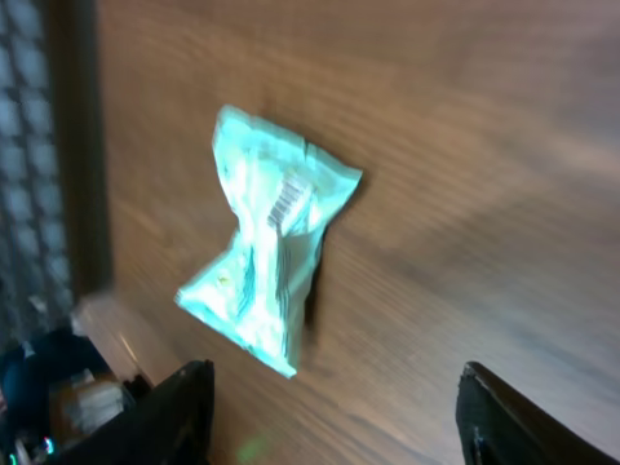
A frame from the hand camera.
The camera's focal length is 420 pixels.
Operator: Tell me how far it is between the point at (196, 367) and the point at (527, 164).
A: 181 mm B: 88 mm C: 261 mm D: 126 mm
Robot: D
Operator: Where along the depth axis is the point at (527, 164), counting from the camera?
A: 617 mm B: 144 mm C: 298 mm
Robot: B
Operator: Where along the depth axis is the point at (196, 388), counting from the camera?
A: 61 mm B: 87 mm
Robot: B
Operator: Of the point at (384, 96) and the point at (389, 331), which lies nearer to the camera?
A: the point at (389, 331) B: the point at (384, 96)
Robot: B
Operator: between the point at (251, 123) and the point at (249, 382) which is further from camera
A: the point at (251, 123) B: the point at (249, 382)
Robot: B
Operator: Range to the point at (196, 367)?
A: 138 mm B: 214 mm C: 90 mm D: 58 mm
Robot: C
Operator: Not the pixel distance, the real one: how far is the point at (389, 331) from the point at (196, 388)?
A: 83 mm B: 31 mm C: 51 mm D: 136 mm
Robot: D
